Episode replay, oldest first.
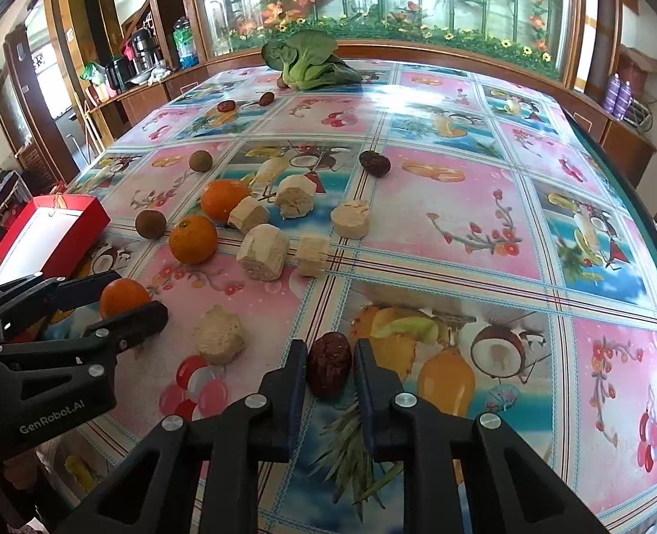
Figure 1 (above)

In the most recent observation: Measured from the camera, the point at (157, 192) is 9.1 in away.
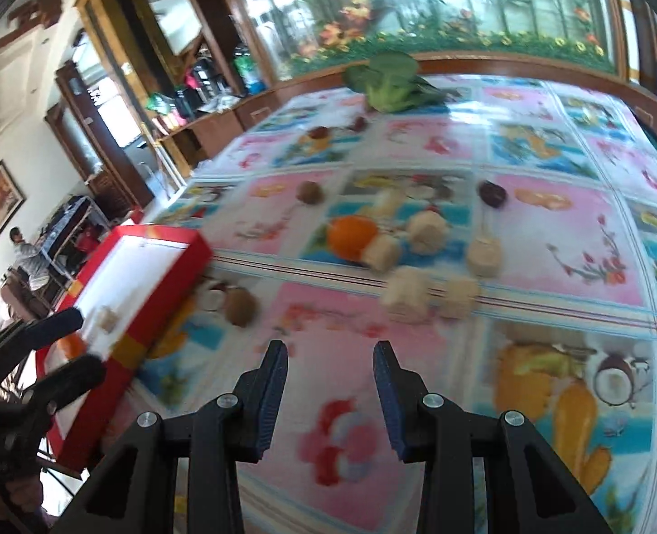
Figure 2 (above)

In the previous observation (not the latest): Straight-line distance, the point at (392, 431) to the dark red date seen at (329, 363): 1.8 in.
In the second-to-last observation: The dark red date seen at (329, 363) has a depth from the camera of 4.3 in.
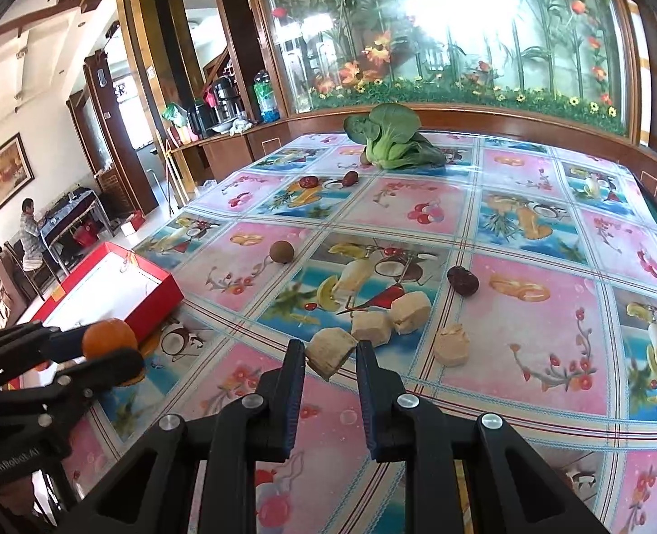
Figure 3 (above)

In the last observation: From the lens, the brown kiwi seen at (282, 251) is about 10.1 in away.
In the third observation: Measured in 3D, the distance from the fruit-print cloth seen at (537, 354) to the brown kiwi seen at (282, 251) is 8.8 in.
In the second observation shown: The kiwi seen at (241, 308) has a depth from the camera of 7.0 in.
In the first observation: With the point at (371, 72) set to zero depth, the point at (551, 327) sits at -11.0 in.
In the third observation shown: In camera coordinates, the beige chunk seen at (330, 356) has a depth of 4.3 in.
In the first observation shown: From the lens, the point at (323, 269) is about 5.7 in away.
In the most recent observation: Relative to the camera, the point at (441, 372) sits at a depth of 5.8 in.
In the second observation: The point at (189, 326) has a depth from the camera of 8.0 in.
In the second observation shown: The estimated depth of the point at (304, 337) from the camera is 6.5 in.
